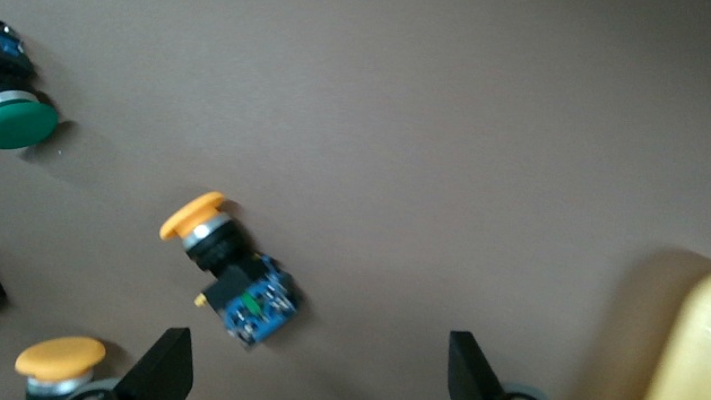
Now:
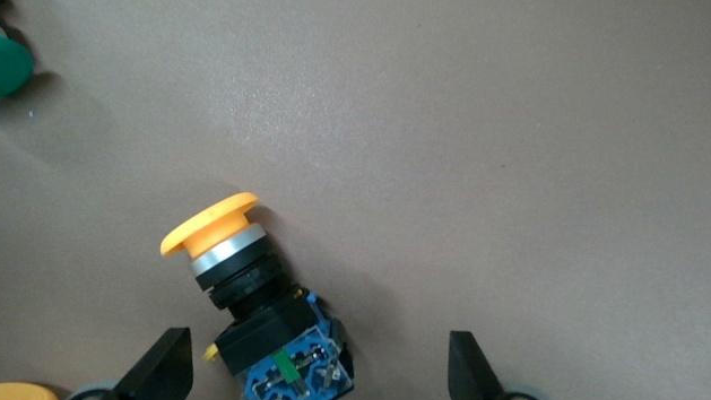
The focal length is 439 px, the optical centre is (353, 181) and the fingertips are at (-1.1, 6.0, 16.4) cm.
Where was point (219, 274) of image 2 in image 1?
[201, 247]
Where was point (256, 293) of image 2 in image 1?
[226, 257]
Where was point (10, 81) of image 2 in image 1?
[43, 131]
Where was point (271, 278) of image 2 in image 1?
[236, 247]
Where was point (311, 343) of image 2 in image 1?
[265, 286]
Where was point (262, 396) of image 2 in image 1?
[236, 323]
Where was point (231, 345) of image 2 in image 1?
[213, 292]
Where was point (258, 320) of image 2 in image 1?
[229, 275]
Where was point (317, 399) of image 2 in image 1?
[273, 324]
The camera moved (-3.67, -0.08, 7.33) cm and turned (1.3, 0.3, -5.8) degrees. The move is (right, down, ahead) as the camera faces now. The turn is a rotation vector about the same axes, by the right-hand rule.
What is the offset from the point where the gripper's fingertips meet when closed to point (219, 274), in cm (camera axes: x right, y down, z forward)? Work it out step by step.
Match in image 1: (201, 247)
Lens distortion: small
Corrected for the turn = (201, 247) rotated by (-1.3, -0.3, 5.8) degrees = (191, 241)
Shift in y = 241 - 274 = -33 px
Pixels from centre = 241 - 181 = 60 px
Depth = (focal length * move down - pixels from centre * move ahead) / shift = (439 * (-0.08) - 60 * 7.33) / (-33) = (-35.12 - 439.8) / (-33) = -474.92 / (-33) = 14.4 cm
Right of the camera = (x - centre x) * depth / focal length = (219 - 353) * 14.4 / 439 = -4.4 cm
Down from the camera = (y - centre y) * depth / focal length = (274 - 181) * 14.4 / 439 = 3.1 cm
From the fingertips = (right, down, depth) - fingertips = (-4.4, 3.1, 14.4) - (-1.1, 6.0, 16.4) = (-3.3, -2.9, -2.0) cm
Is that point where the fingertips would close? no
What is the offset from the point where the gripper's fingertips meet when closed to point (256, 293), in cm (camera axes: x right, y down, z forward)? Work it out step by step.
Match in image 1: (226, 257)
Lens distortion: small
Corrected for the turn = (226, 257) rotated by (-1.3, -0.3, 5.8) degrees = (215, 254)
Shift in x = 215 - 256 = -41 px
Pixels from centre = 215 - 353 = -138 px
Depth = (focal length * move right - pixels from centre * move ahead) / shift = (439 * (-3.67) - (-138) * 7.33) / (-41) = (-1611.13 - (-1011.54)) / (-41) = -599.59 / (-41) = 14.6 cm
Right of the camera = (x - centre x) * depth / focal length = (256 - 353) * 14.6 / 439 = -3.2 cm
Down from the camera = (y - centre y) * depth / focal length = (293 - 181) * 14.6 / 439 = 3.7 cm
From the fingertips = (right, down, depth) - fingertips = (-3.2, 3.7, 14.6) - (-1.1, 6.0, 16.4) = (-2.1, -2.3, -1.8) cm
Is that point where the fingertips would close? no
